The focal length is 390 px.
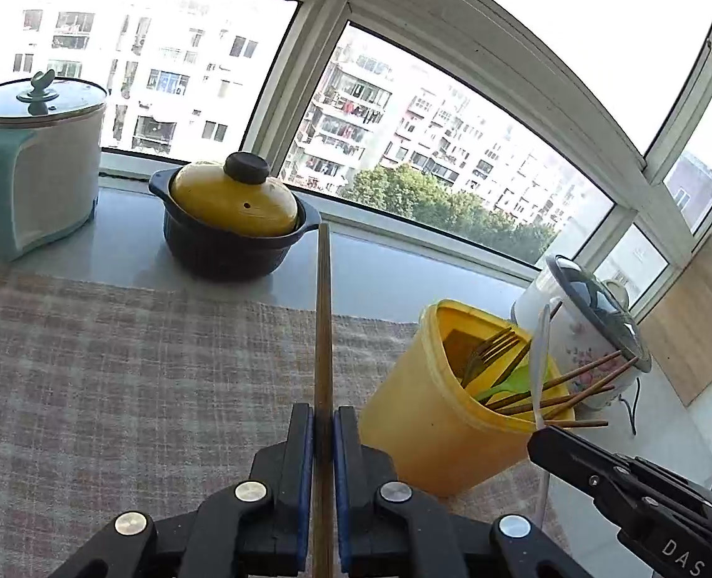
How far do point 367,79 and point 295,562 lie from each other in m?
0.591

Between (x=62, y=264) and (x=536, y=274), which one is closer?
(x=62, y=264)

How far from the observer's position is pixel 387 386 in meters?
0.306

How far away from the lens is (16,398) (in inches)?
7.71

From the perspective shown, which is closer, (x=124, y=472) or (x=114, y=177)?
(x=124, y=472)

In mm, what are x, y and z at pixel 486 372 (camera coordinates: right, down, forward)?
(126, 78, 350)

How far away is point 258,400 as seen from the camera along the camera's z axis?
0.314m

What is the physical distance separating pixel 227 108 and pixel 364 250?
0.306m

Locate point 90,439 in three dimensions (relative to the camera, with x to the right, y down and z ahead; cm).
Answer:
(-18.9, 10.6, 21.2)

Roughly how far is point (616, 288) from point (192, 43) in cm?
75.1

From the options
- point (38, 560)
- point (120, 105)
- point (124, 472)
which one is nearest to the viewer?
point (38, 560)

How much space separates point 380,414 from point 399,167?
47.1cm

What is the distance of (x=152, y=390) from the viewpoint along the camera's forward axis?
0.887ft

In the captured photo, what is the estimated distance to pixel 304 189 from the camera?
0.625 metres

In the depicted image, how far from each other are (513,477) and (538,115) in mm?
567

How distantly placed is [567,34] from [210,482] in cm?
85.9

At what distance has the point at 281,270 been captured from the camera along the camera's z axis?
476mm

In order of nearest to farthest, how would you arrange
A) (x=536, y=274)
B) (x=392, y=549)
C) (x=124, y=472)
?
(x=392, y=549), (x=124, y=472), (x=536, y=274)

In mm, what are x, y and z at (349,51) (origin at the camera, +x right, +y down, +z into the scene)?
(-1, -344, 481)

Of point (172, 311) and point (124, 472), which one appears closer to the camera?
point (124, 472)

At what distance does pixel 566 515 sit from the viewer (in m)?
0.367

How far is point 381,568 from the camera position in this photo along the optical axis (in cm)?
6.2

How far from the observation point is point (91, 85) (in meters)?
0.321
